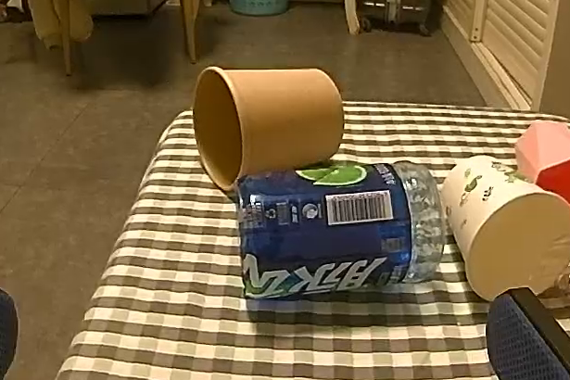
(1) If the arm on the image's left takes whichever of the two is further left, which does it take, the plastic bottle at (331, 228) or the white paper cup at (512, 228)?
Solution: the plastic bottle
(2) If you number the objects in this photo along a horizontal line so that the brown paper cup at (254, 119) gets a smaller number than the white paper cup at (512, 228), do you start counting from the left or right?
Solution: left
